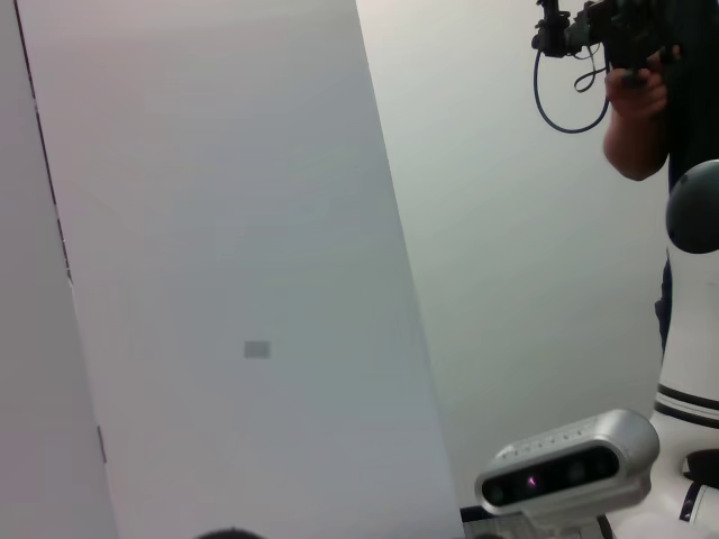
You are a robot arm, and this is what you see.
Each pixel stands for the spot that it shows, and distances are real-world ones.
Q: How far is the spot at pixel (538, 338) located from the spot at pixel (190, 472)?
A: Around 45.1 in.
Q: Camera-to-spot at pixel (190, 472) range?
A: 31.6 in.
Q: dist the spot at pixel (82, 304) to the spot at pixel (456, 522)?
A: Roughly 20.1 in in a straight line.
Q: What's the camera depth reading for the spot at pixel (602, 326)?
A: About 68.2 in from the camera.
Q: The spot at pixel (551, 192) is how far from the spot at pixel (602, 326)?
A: 14.2 in or so.
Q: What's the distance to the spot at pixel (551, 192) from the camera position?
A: Estimated at 68.5 in.
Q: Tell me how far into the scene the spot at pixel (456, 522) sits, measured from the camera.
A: It's 32.4 in away.
